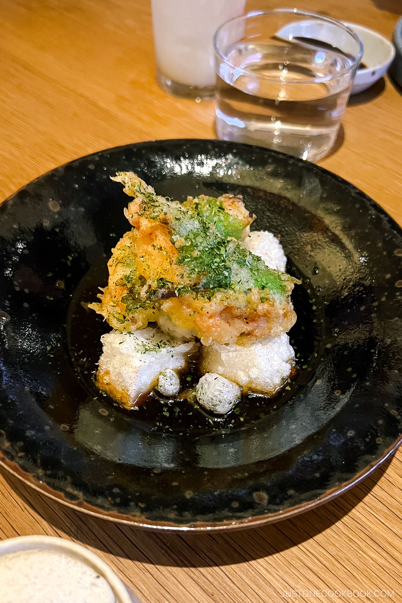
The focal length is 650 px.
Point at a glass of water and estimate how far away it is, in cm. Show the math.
Pixel: (284, 79)
Edge pixels: (257, 143), (313, 13)
Size in the image = √((313 − 257)² + (143 − 13)²) = 142 px
Real size ≈ 8.3 cm
Distance from the camera = focal length × real size / size in the image = 650 × 8.3 / 142 = 38.0 cm
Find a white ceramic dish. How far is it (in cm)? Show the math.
Pixel: (370, 42)
Edge pixels: (290, 23), (389, 65)
Size in the image = √((389 − 290)² + (65 − 23)²) = 108 px
Real size ≈ 7.0 cm
Distance from the camera = focal length × real size / size in the image = 650 × 7.0 / 108 = 42.1 cm
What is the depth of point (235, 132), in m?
0.382
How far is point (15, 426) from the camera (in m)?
0.249
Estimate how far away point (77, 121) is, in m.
0.412
